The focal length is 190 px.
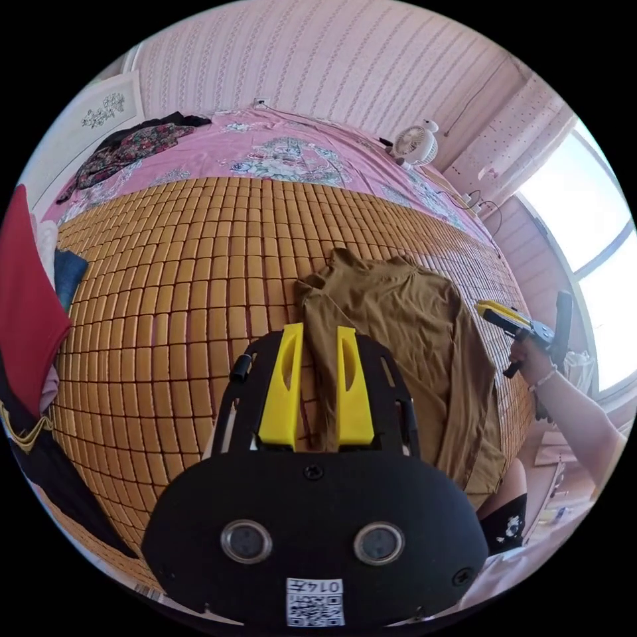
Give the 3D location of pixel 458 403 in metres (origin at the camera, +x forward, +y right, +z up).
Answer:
(0.238, 0.223, -0.127)

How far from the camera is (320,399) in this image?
0.612ft

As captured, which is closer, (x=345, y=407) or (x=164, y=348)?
(x=345, y=407)

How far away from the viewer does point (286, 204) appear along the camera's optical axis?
0.923 feet

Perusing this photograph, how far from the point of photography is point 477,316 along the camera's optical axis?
1.130 ft

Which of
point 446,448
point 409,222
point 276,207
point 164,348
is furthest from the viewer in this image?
point 409,222

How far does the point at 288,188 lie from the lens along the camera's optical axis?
0.990ft

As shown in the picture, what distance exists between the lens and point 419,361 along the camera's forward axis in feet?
0.796

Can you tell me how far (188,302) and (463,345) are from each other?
428 mm

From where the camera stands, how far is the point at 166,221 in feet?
0.648

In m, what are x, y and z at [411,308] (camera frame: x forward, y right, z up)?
(0.270, 0.141, 0.027)

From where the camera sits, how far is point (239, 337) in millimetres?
180

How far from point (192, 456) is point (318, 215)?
37.1cm

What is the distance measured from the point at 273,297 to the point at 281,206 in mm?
182

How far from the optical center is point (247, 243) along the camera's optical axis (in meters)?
0.225

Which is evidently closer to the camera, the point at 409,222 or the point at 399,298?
the point at 399,298

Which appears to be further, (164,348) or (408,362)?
(408,362)

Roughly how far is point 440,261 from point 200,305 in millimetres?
462

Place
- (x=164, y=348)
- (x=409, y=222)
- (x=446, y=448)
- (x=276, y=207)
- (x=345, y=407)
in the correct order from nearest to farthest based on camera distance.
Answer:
(x=345, y=407)
(x=164, y=348)
(x=446, y=448)
(x=276, y=207)
(x=409, y=222)

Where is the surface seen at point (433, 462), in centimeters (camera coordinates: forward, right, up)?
(19.3, 15.9, -19.3)

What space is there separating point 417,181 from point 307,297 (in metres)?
0.784

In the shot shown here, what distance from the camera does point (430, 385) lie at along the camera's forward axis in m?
0.234

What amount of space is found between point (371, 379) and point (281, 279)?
17.7 centimetres
